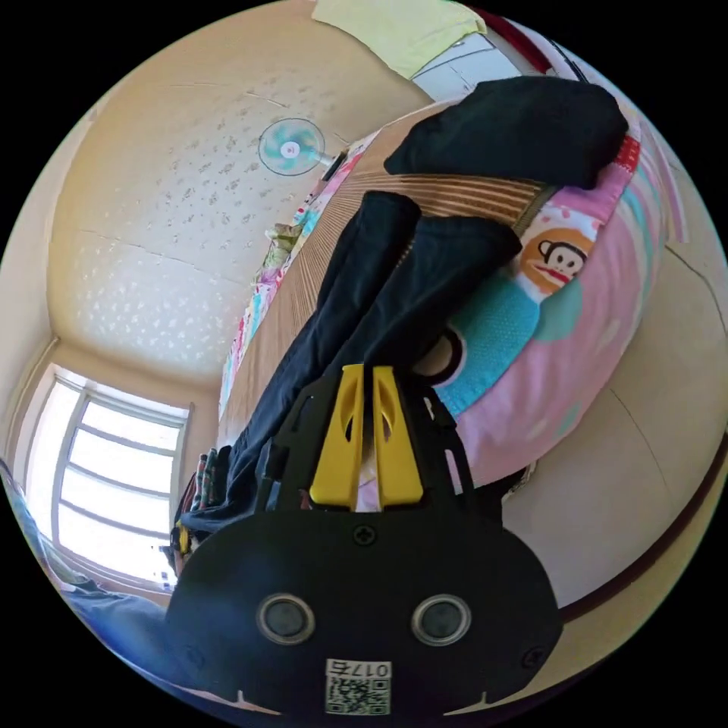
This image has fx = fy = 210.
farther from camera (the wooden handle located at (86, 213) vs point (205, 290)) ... No wooden handle visible.
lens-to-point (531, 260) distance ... 4.6 inches.
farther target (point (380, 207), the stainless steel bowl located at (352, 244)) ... Stainless steel bowl not found.
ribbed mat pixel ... (470, 193)
